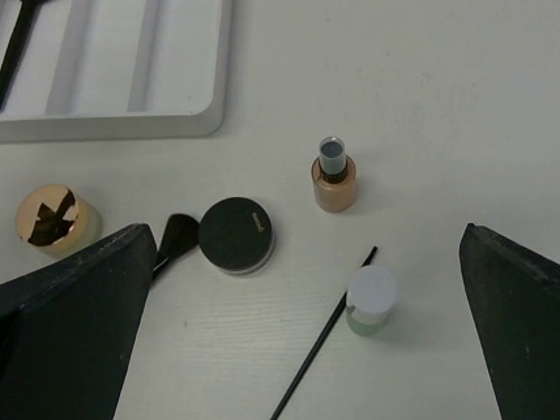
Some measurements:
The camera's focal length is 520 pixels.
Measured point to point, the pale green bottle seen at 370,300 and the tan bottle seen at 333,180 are 119 millimetres apart.
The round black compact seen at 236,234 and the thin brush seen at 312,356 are 115 millimetres apart.
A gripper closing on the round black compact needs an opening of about 64 millimetres.
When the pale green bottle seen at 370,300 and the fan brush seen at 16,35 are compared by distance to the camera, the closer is the pale green bottle.
